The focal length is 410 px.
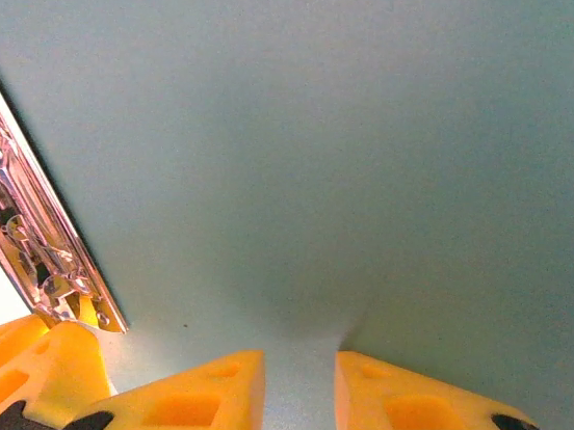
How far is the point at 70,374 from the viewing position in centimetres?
12.1

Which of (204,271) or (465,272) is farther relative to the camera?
(204,271)

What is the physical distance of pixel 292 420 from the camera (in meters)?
0.110

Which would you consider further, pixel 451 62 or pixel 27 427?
pixel 27 427

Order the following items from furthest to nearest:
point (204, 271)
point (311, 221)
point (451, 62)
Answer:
point (204, 271)
point (311, 221)
point (451, 62)

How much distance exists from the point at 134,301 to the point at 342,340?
6.9cm

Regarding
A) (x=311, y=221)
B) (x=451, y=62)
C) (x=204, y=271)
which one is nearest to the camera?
(x=451, y=62)

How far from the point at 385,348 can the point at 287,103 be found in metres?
0.051

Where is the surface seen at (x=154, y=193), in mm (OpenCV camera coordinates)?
(-30, -5, 92)

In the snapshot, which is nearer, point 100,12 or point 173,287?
point 100,12

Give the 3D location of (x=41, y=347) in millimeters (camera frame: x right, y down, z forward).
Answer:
(-76, 41, 125)

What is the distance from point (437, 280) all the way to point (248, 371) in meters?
0.039

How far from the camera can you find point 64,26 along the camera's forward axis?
0.082m

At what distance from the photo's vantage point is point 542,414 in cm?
6.9

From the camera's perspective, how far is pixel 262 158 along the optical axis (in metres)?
0.072

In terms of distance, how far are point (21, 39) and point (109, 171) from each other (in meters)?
0.033

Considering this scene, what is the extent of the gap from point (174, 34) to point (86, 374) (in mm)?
109

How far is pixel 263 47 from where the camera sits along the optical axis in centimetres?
6.1

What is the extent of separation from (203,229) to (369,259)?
38 mm

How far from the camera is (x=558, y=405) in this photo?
0.066 meters

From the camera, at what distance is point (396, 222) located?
2.57 inches

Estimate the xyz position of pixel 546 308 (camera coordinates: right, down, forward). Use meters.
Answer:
(0.039, 0.014, 0.060)

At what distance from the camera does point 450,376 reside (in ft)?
0.247
